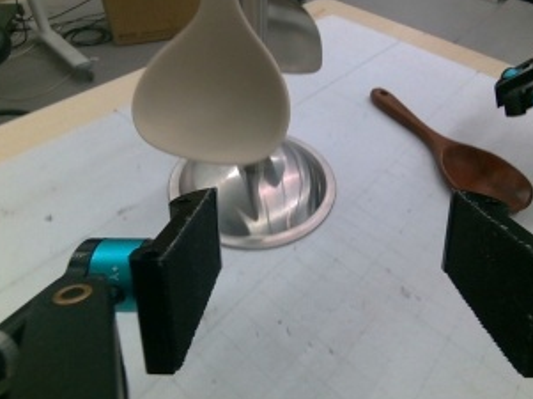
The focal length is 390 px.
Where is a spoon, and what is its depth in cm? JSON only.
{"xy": [211, 103], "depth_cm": 20.3}
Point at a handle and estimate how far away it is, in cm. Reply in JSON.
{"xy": [385, 101], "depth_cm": 43.5}
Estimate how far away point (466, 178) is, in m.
0.36
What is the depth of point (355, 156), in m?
0.39
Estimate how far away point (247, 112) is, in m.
0.20
